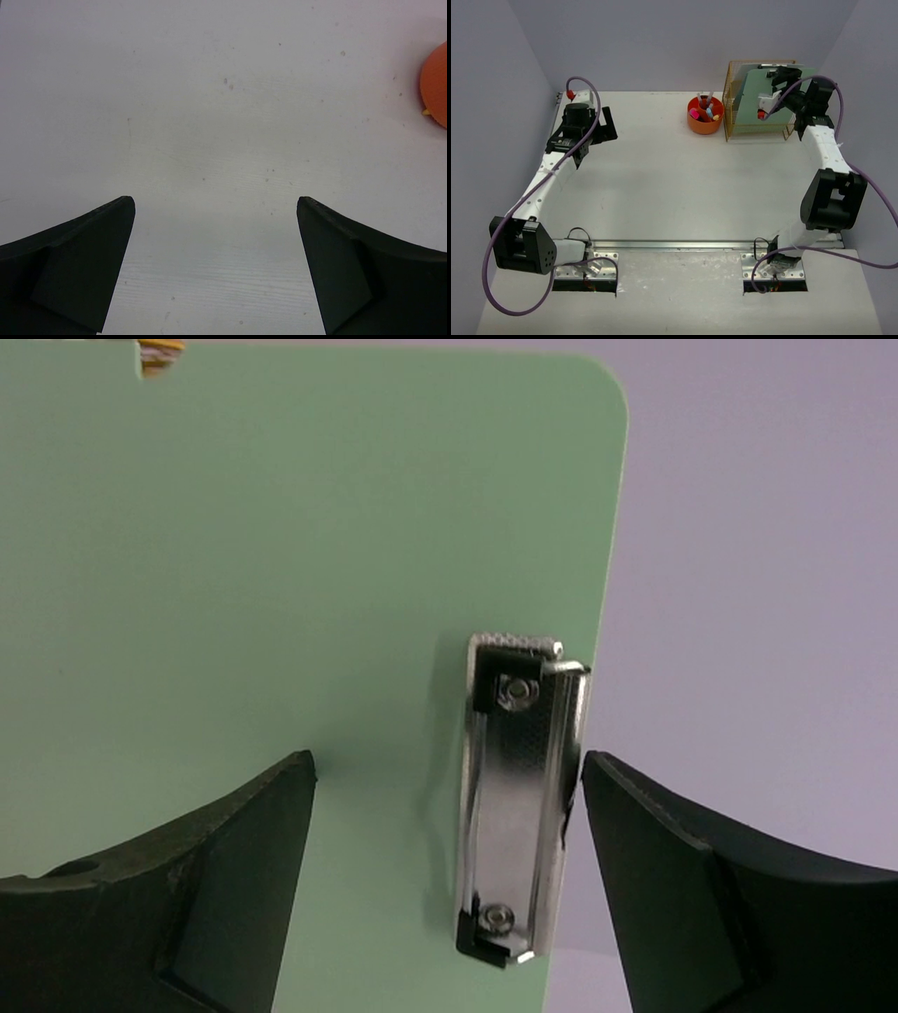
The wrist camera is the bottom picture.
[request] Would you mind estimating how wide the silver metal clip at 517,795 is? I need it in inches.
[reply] 1.1 in.
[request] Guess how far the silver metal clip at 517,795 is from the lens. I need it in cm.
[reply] 13.4 cm.
